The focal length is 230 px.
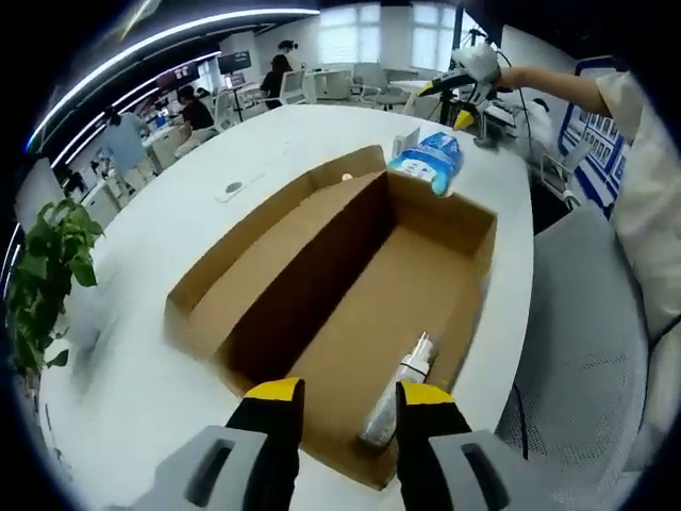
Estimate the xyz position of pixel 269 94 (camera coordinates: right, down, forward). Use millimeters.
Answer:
(-1010, -2275, 1948)

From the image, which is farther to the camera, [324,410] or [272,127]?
[272,127]

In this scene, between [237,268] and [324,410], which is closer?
[324,410]

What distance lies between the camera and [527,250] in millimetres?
299

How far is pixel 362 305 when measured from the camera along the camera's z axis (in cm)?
25.6

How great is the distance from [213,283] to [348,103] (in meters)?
4.205

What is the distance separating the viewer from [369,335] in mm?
235

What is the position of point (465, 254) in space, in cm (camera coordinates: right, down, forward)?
(16.3, -3.2, 28.9)

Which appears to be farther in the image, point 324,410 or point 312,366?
point 312,366

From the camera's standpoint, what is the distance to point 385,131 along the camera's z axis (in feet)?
1.868

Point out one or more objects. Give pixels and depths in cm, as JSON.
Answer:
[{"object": "shoe box", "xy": [319, 309], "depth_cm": 24.9}]

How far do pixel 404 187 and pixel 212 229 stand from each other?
336 millimetres

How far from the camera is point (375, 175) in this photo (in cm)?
26.0

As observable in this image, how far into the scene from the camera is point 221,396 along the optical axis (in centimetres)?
19.8

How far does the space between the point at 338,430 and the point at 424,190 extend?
0.285m

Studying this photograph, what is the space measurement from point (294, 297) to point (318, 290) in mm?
37

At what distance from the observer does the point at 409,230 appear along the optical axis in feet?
1.042

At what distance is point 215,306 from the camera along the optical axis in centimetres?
20.4
